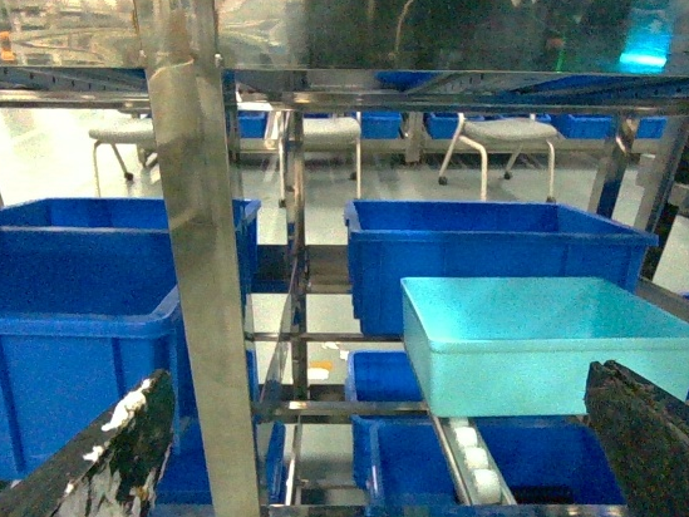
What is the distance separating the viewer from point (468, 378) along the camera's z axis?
1.857 feet

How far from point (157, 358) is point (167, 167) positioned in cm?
21.7

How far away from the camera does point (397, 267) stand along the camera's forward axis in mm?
793

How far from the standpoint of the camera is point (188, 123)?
25.5 centimetres

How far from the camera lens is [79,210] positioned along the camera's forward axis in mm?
1061

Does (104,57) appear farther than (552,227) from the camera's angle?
No

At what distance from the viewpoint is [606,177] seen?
105.2 centimetres

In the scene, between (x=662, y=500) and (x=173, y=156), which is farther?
(x=173, y=156)

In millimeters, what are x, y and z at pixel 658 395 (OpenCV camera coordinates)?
(53, 23, 84)

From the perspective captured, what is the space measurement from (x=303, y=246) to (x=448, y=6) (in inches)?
34.48

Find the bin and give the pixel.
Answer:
(550, 349)

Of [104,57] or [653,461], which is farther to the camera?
[104,57]

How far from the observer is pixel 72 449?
0.243 feet

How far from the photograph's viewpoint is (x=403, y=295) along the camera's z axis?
0.75 metres

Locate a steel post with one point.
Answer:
(198, 272)

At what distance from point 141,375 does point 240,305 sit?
17.8 cm

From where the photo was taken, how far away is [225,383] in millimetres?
328

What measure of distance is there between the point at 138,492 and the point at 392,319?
2.465ft

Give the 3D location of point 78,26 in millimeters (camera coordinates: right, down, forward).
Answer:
(-126, -110, 239)
